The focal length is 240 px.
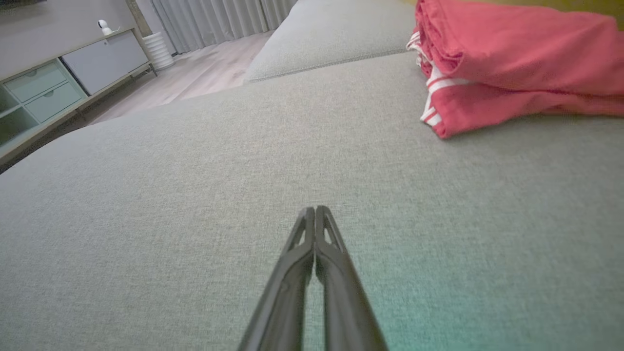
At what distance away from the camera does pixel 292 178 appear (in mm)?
194

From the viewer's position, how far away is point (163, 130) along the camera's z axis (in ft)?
1.029

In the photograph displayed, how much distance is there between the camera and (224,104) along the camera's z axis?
13.27 inches

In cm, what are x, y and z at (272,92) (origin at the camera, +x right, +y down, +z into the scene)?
(-5.5, -14.0, 32.9)

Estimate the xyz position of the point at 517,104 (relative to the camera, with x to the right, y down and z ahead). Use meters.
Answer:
(0.149, -0.066, 0.170)

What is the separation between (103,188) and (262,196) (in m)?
0.190

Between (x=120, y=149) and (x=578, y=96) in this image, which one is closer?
(x=578, y=96)

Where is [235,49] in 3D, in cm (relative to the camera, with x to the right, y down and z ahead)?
(-88.5, -167.6, 273.8)

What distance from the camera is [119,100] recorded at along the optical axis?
7.372 feet

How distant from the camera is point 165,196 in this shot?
0.213 metres

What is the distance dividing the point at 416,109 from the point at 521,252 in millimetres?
148

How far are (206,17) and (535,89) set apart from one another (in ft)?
13.489

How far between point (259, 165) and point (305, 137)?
0.051 meters

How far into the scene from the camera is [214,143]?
254 mm

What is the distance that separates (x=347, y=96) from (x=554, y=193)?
7.89 inches

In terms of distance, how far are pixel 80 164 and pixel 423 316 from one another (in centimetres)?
41.9

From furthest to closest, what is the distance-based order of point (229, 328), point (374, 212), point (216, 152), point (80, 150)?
point (80, 150) > point (216, 152) > point (374, 212) > point (229, 328)

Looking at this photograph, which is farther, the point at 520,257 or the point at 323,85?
the point at 323,85

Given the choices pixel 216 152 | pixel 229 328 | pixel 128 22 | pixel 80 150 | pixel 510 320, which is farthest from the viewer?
pixel 128 22

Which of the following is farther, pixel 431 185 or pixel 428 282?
pixel 431 185

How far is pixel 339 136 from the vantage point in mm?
218

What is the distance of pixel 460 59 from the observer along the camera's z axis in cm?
15.7

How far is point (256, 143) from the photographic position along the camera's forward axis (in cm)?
23.7
